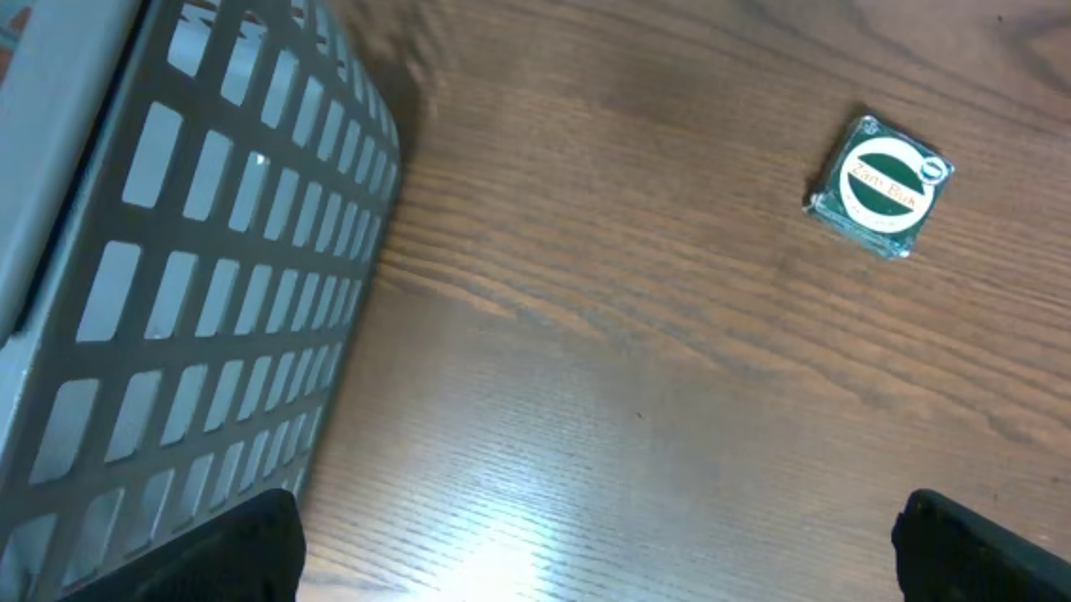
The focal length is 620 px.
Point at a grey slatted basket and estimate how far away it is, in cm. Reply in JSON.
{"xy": [161, 373], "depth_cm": 18.6}
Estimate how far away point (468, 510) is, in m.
0.38
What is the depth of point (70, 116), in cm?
13.0
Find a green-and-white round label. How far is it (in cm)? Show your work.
Position in the image: (888, 175)
Edges: (843, 163), (929, 206)
Apparent size = √((929 - 843)² + (206 - 163)²) = 96 px
True size ≈ 5.6 cm
Depth = focal length · true size / apparent size = 620 · 5.6 / 96 = 36.2 cm
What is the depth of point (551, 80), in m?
0.39
